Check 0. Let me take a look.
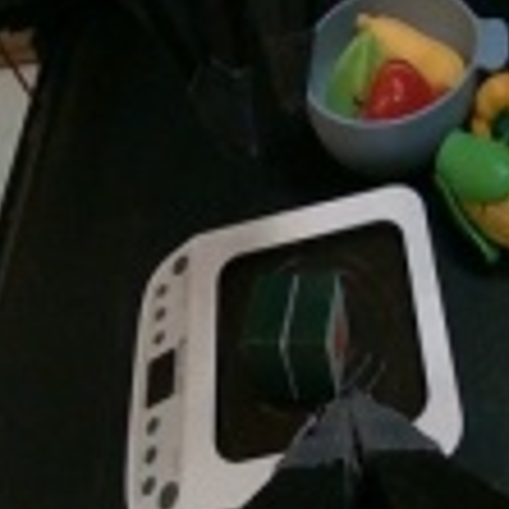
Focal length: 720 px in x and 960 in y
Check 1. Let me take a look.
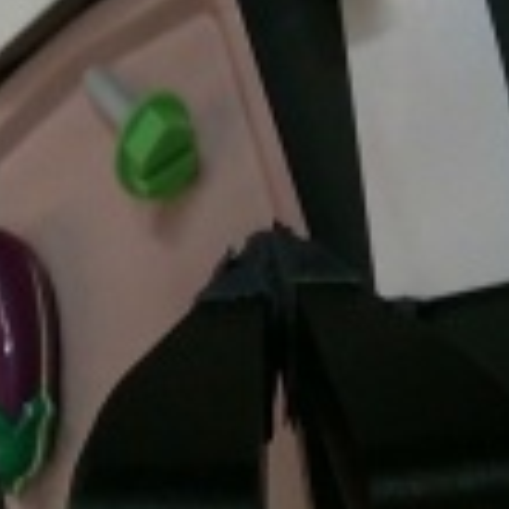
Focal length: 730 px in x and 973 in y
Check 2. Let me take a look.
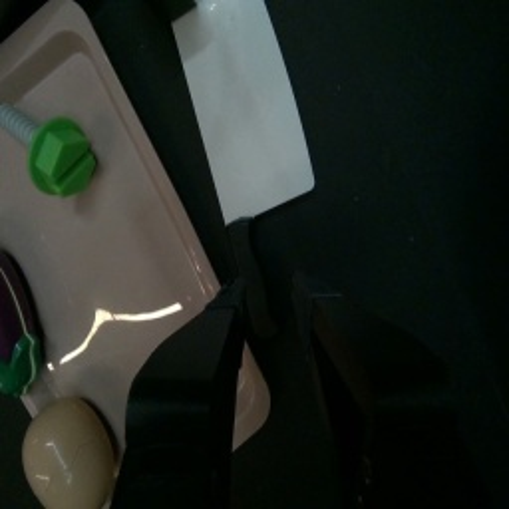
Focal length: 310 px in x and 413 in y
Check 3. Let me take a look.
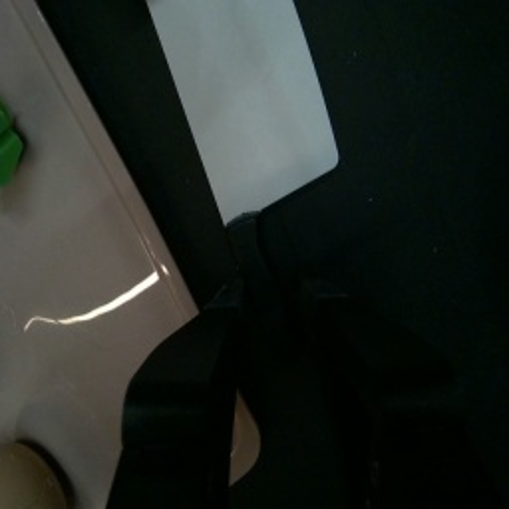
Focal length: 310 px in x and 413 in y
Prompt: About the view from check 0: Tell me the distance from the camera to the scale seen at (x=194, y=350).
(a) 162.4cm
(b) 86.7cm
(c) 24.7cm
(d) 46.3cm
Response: d

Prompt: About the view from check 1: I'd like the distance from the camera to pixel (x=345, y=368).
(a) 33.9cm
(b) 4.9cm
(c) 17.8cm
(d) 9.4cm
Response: d

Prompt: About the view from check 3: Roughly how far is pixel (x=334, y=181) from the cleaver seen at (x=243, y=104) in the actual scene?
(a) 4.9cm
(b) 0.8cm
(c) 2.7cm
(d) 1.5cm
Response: a

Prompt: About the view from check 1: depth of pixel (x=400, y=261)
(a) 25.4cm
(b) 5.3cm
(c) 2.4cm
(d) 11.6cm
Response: a

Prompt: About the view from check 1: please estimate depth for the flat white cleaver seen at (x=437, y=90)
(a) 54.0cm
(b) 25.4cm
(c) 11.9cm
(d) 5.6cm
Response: b

